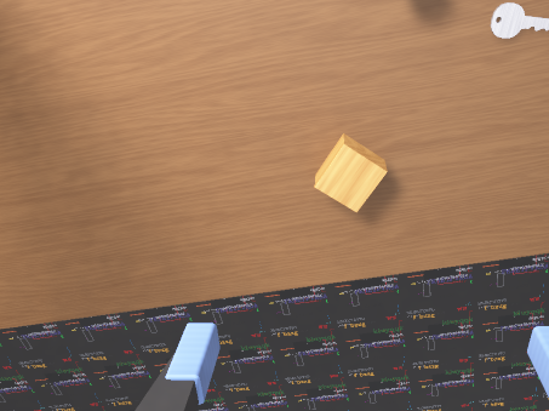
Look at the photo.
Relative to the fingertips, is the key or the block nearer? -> The block.
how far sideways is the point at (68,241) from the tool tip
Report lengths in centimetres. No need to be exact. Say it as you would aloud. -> Left by twenty-six centimetres.
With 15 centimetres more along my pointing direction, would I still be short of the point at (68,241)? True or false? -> True.
